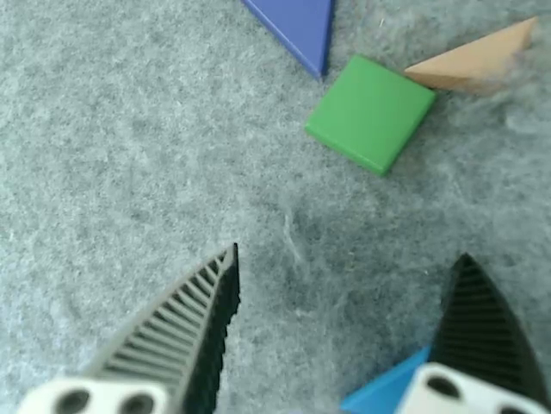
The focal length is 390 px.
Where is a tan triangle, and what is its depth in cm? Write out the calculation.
Position in the image: (478, 60)
Endpoints: (469, 43), (490, 95)
Apparent span = sqrt((490 - 469)^2 + (95 - 43)^2) = 56 px
True span: about 2.0 cm
Depth = focal length * true span / apparent span = 390 * 2.0 / 56 = 13.9 cm
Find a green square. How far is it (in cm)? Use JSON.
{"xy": [372, 113], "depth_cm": 14.3}
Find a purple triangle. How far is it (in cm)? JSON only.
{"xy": [297, 26], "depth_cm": 15.7}
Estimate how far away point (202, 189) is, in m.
0.165
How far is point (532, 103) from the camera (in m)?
0.139
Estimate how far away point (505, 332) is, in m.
0.079
